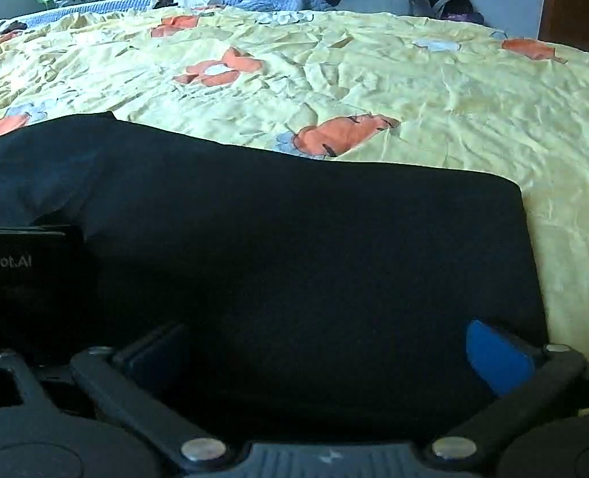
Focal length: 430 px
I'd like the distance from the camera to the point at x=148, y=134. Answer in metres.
Approximately 0.261 m.
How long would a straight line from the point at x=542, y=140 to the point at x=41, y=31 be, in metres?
Approximately 0.945 m.
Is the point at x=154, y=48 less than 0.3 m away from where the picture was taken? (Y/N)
N.
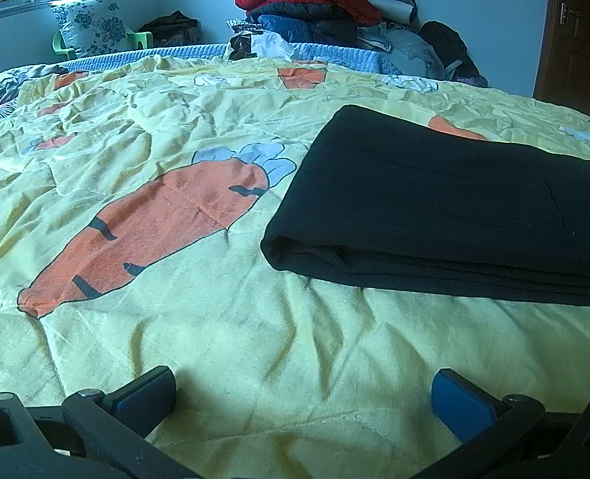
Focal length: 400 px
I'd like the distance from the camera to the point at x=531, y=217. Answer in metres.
Approximately 0.197 m.
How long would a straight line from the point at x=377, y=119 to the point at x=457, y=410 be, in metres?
Approximately 0.266 m.
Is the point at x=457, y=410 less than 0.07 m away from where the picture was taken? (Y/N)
N.
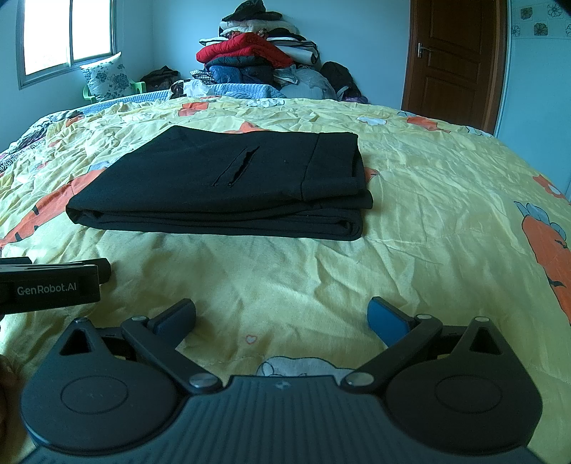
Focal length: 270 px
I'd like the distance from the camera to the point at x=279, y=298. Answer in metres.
Approximately 0.151 m.
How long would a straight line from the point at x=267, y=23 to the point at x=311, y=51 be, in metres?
Approximately 0.438 m.
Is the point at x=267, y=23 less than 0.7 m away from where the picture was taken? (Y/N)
N.
